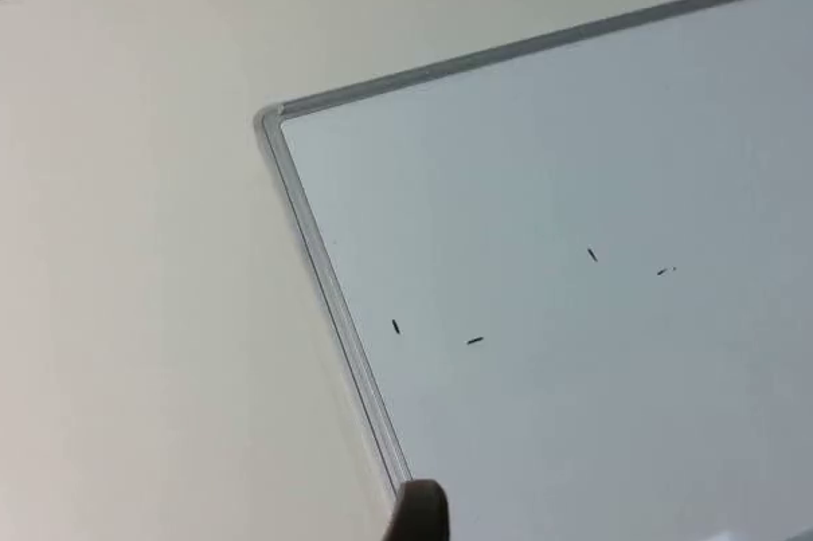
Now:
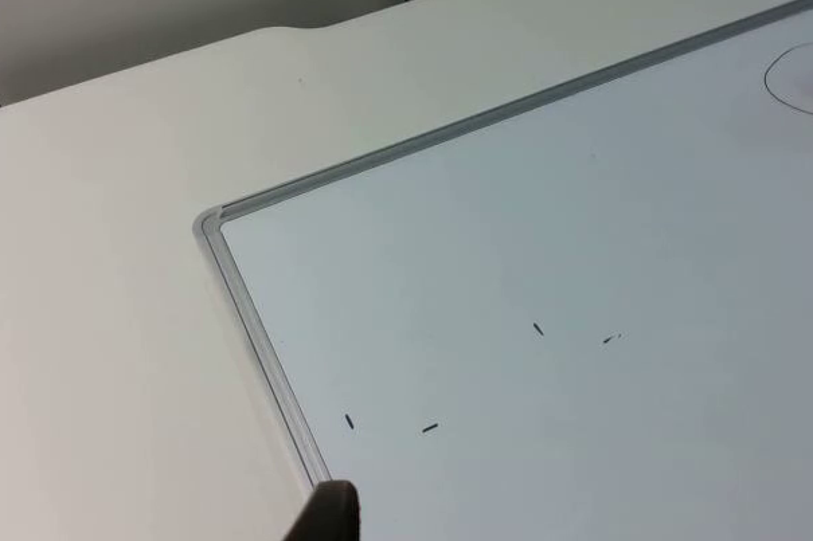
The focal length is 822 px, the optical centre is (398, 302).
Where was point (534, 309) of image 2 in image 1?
[589, 235]
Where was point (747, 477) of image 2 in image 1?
[788, 418]
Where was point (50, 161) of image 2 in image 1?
[113, 44]
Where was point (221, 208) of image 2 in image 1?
[281, 106]
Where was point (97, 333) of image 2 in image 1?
[154, 218]
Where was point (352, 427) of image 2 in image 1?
[398, 332]
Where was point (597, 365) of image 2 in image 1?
[648, 296]
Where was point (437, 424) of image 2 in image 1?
[482, 338]
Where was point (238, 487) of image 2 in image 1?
[284, 379]
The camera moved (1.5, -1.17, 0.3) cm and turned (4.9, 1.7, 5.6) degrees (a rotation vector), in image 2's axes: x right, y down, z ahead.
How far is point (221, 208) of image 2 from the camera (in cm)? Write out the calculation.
In image 1: (281, 106)
Lens distortion: small
Corrected for the turn = (281, 106) rotated by (-4.9, -1.7, -5.6) degrees = (243, 191)
Shift in x = 243 - 221 = 22 px
Pixels from centre = 243 - 398 = -155 px
Depth = (focal length * move right - pixels from centre * move ahead) / shift = (822 * 1.5 - (-155) * 0.3) / 22 = (1233 - (-46.5)) / 22 = 1279.5 / 22 = 58.2 cm
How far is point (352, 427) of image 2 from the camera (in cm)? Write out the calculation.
In image 1: (398, 332)
Lens distortion: small
Corrected for the turn = (398, 332) rotated by (-4.9, -1.7, -5.6) degrees = (380, 404)
Shift in x = 380 - 352 = 28 px
Pixels from centre = 380 - 398 = -18 px
Depth = (focal length * move right - pixels from centre * move ahead) / shift = (822 * 1.5 - (-18) * 0.3) / 28 = (1233 - (-5.4)) / 28 = 1238.4 / 28 = 44.2 cm
